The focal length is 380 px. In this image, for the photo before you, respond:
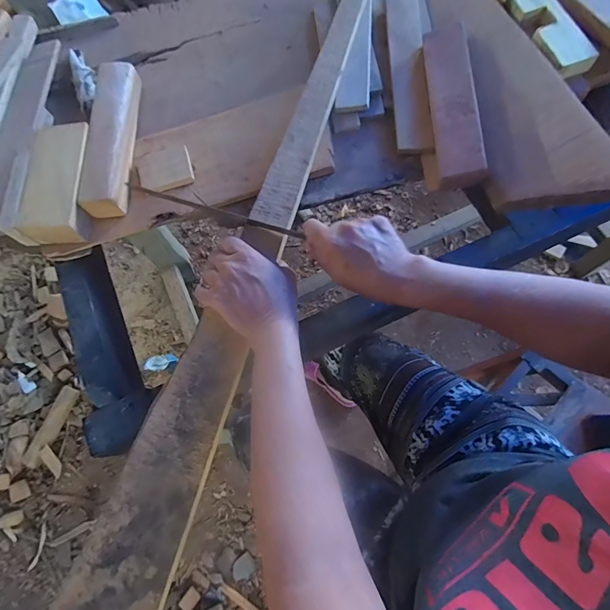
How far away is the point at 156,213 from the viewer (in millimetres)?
482

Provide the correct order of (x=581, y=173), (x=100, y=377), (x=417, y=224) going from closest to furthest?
(x=581, y=173)
(x=100, y=377)
(x=417, y=224)

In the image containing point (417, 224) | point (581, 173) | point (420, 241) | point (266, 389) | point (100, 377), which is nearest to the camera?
point (266, 389)

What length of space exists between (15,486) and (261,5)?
1318 mm

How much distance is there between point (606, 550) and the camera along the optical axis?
210 mm

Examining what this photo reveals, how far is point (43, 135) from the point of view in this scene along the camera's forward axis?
0.483 meters

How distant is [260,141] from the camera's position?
19.61 inches

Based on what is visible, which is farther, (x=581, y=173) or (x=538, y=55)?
(x=538, y=55)

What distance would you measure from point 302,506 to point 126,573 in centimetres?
22.9

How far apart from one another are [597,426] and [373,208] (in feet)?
2.816

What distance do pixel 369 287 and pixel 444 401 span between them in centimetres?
25.3

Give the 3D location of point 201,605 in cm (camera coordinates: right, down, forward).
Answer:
(-26.4, 76.6, 97.7)

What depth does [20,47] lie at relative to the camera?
558 millimetres

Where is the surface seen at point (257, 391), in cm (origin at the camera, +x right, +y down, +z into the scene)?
(-4.3, 7.7, 34.4)

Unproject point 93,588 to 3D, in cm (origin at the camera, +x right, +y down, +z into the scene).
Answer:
(-20.4, 27.3, 36.9)

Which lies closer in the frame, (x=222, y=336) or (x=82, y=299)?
(x=222, y=336)

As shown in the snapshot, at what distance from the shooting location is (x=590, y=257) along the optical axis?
40.89 inches

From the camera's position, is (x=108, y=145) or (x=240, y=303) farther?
(x=108, y=145)

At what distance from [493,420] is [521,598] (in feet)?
1.000

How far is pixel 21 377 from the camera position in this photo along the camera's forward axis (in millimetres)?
1165

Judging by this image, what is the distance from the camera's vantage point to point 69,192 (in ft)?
1.492

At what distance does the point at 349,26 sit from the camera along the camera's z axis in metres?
0.498

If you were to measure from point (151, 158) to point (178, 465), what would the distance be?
383 mm
